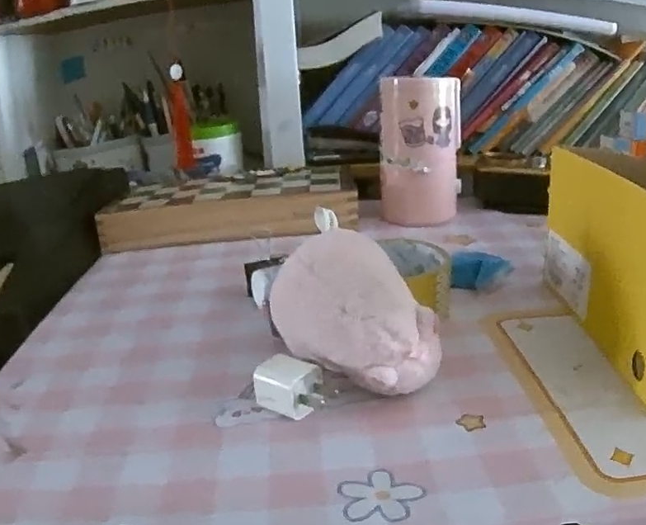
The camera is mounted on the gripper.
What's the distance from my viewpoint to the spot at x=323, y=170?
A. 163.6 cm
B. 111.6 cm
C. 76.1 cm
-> C. 76.1 cm
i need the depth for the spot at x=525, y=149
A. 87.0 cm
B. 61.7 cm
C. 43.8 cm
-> A. 87.0 cm
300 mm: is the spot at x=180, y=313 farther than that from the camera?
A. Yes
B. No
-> A. Yes
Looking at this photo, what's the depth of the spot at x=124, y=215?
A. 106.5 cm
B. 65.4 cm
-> B. 65.4 cm
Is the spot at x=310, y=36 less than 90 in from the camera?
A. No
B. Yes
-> B. Yes
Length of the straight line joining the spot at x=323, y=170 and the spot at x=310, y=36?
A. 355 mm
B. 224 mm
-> A. 355 mm
